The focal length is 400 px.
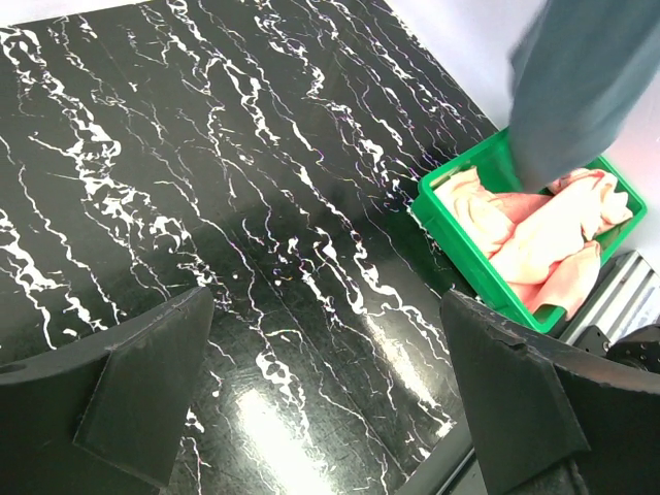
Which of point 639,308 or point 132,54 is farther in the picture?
point 639,308

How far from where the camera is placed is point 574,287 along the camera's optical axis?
0.534 metres

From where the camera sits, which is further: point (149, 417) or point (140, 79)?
point (140, 79)

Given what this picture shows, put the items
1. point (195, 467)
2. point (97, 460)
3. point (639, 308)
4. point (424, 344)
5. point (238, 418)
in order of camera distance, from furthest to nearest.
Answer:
point (639, 308) → point (424, 344) → point (238, 418) → point (195, 467) → point (97, 460)

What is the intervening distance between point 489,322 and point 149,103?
0.520m

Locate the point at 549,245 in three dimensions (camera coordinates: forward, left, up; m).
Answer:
(0.583, -0.318, 0.008)

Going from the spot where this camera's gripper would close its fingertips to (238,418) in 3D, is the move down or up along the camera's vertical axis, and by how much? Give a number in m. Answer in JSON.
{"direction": "down", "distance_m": 0.147}

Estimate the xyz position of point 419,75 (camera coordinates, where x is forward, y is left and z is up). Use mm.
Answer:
(699, -153, 307)

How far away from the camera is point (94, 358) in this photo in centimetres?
8.1

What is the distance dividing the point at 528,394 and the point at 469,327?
3.8 cm

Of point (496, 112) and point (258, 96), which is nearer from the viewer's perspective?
point (258, 96)

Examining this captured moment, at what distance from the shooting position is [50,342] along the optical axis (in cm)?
37.0

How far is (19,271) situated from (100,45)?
1.024ft

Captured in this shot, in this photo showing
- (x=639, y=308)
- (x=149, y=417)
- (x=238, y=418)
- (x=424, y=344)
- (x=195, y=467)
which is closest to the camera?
(x=149, y=417)

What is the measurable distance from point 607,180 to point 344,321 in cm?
47.3

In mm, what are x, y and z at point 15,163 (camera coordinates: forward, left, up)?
(423, 336, 93)

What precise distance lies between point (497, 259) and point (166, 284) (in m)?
0.427

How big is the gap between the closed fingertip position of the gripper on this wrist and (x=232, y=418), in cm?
30.2

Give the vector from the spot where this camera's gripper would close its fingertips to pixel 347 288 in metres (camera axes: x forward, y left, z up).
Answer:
(0.343, -0.021, -0.026)

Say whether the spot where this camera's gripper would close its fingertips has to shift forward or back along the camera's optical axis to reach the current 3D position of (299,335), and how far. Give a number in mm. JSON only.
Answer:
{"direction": "forward", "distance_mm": 301}

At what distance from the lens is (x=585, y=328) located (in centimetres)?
59.4

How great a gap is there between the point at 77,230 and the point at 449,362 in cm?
44.9

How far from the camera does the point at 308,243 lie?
50.0cm

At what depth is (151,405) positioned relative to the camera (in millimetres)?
102

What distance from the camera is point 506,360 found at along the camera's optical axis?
0.323 feet

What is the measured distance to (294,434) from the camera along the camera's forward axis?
40.8 cm

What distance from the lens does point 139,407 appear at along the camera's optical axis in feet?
0.315
